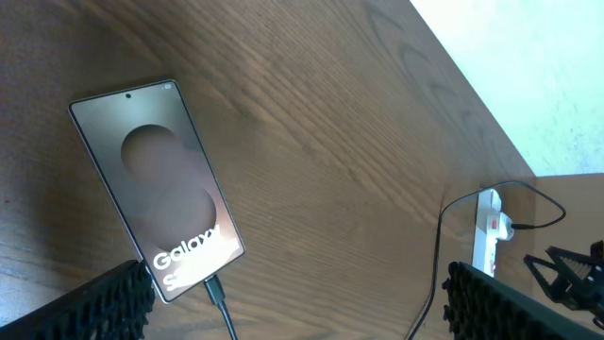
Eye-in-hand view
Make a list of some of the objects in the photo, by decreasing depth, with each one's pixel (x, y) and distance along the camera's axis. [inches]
white power strip: [493, 225], 24.2 in
black charging cable: [213, 286], 10.3 in
smartphone: [143, 144], 9.2 in

